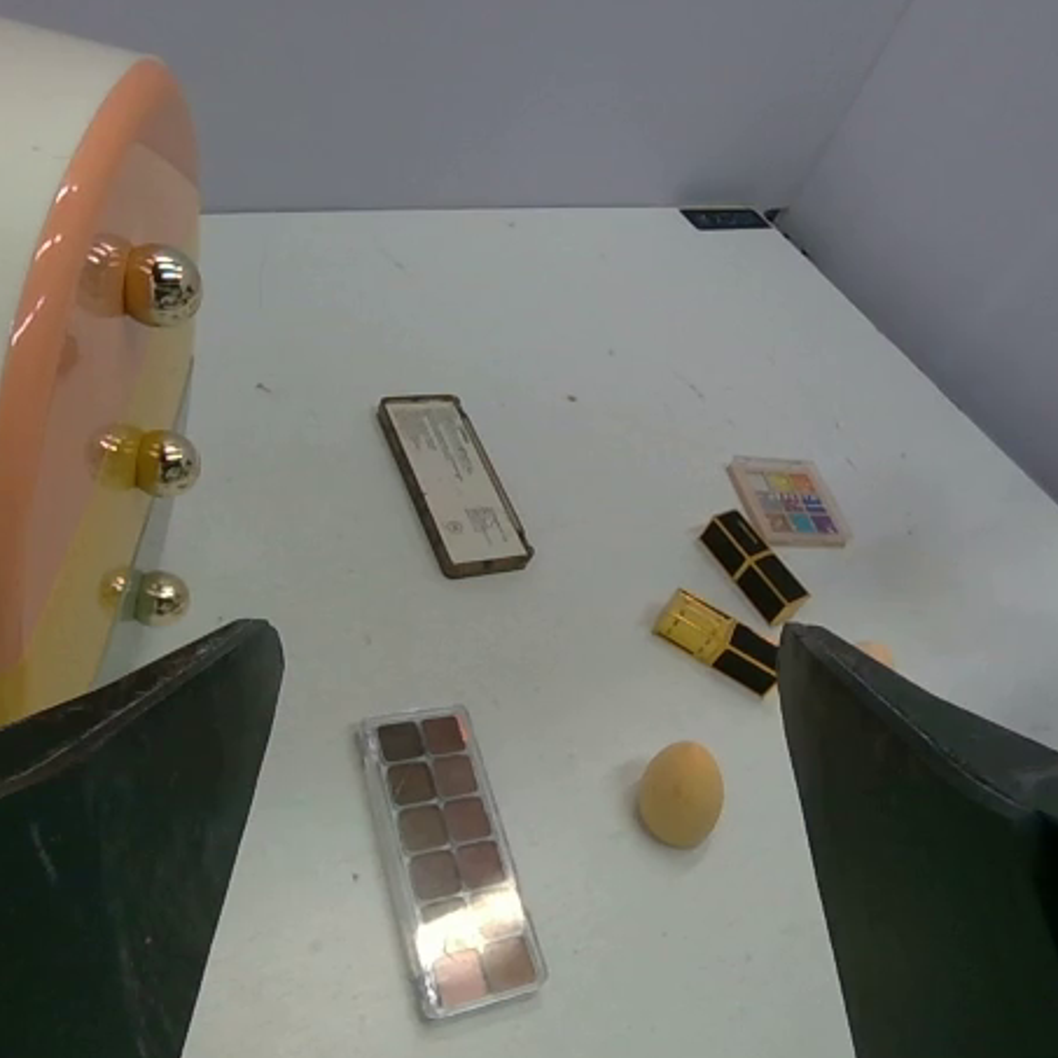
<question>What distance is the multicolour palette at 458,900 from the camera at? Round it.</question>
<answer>38 centimetres</answer>
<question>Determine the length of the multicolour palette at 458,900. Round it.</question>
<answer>13 centimetres</answer>
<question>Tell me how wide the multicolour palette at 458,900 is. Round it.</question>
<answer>5 centimetres</answer>
